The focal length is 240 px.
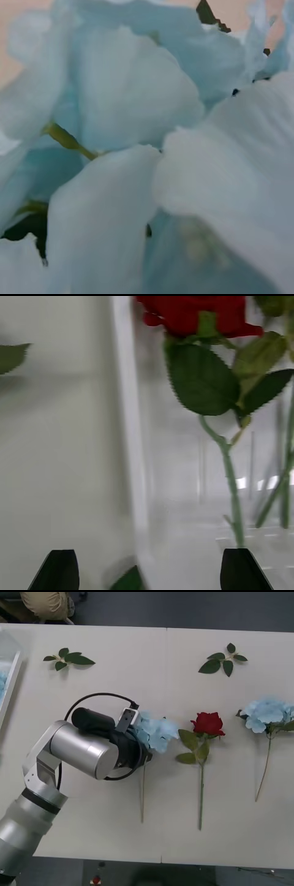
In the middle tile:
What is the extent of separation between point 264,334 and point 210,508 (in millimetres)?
174

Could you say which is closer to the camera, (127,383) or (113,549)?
(127,383)

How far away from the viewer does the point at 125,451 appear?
247mm

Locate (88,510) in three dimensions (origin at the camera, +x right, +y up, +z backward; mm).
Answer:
(-64, -74, -264)

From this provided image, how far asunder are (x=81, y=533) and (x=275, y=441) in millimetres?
228

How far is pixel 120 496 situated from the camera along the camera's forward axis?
10.24 inches

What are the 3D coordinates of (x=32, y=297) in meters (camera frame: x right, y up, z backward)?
(-0.103, 0.131, -0.210)

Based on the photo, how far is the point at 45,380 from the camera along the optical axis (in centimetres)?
22.8

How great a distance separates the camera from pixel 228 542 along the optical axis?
267 mm

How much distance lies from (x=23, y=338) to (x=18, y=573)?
0.264m

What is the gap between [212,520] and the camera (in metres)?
0.260

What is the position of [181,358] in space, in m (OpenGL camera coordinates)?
(0.025, 0.060, -0.170)

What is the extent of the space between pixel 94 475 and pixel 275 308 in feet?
0.750

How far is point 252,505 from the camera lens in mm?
253

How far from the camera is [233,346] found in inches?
8.34

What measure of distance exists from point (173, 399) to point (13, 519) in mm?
220

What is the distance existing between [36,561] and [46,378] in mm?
211

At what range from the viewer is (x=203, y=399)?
6.94 inches

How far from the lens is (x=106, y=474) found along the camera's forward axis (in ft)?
0.832
